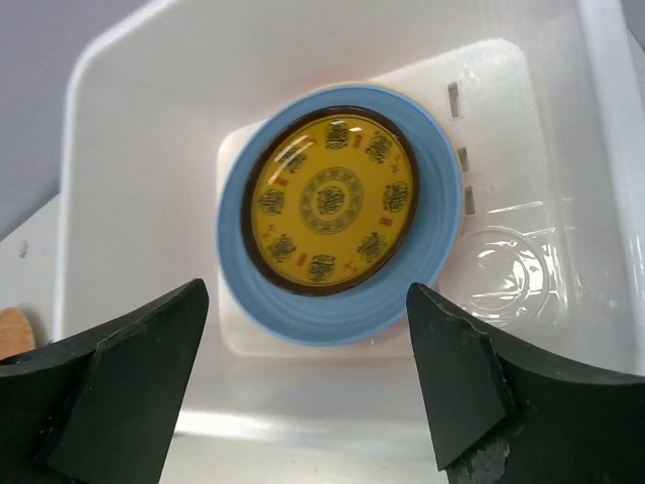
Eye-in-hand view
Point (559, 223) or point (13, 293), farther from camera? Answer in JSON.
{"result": "point (13, 293)"}
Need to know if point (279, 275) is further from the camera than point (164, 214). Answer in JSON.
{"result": false}
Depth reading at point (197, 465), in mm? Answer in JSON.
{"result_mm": 418}
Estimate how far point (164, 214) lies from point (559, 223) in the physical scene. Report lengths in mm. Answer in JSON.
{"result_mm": 318}
